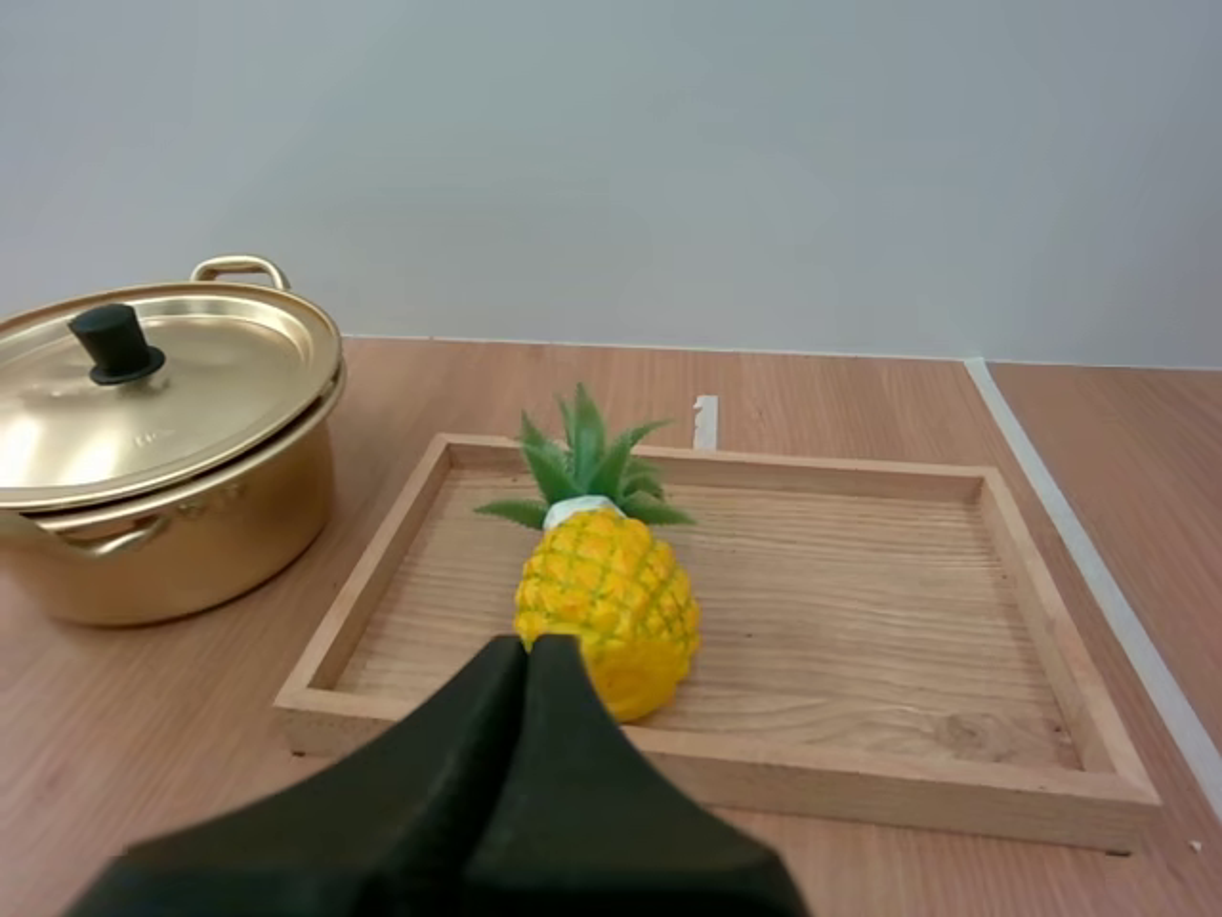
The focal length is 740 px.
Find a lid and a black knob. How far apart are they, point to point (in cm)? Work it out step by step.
Lid: at (138, 386), depth ~ 29.1 cm
Black knob: at (107, 333), depth ~ 28.2 cm
Difference across the image ~ 2.0 cm
Depth difference = 29.1 - 28.2 = 0.9 cm
Straight-line distance = sqrt(difference across the image**2 + depth difference**2) = sqrt(2.0**2 + 0.9**2) = 2.2 cm
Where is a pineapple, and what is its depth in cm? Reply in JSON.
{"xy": [604, 583], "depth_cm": 21.4}
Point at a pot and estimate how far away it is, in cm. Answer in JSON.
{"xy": [167, 478], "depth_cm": 24.9}
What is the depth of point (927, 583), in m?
0.292
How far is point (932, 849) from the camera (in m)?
0.215
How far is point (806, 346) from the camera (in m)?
0.471
